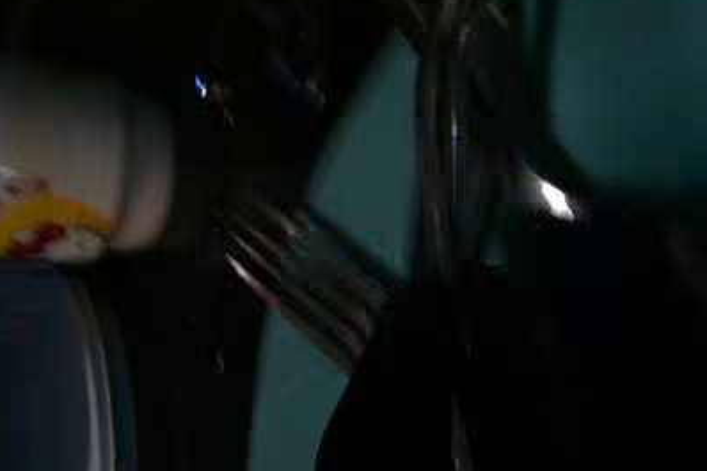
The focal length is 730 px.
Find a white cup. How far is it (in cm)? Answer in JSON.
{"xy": [52, 166], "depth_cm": 27.6}
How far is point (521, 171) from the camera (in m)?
0.113
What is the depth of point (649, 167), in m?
0.100
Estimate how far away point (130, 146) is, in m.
0.298
